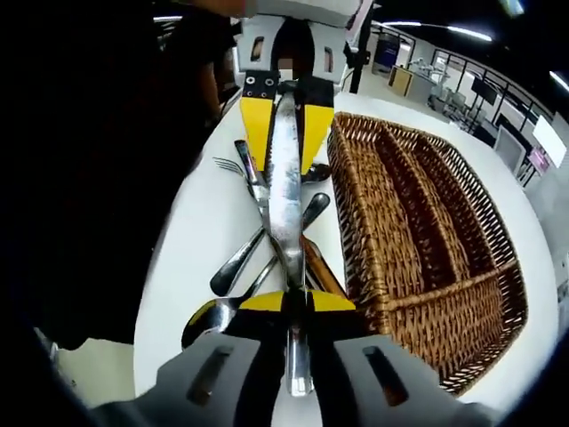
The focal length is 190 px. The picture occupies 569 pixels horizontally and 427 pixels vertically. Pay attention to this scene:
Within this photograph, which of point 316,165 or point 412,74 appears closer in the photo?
point 316,165

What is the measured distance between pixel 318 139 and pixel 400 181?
0.147 meters

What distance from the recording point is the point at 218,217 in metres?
0.188

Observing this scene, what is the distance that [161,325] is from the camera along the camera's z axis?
0.113m

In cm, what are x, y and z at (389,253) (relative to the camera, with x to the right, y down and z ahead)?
(9.3, 4.5, 16.4)

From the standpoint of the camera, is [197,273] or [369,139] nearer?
[197,273]

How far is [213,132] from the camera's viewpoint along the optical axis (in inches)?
11.52

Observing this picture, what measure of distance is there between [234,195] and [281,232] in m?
0.114

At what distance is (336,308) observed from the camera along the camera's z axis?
89 millimetres

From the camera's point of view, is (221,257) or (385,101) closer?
(221,257)

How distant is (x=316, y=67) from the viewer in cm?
10.3

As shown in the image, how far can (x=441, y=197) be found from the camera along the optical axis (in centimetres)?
21.5

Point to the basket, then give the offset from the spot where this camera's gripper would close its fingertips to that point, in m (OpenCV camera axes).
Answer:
(427, 240), offset (0.121, -0.023, 0.025)

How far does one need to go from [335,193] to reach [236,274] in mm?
138

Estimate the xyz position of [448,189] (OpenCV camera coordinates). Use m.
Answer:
(0.221, -0.027, 0.202)

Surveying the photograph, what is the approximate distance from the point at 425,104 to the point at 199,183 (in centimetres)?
569.2

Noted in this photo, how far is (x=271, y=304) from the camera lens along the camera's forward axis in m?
0.094

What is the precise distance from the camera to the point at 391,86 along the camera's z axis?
4.010 m
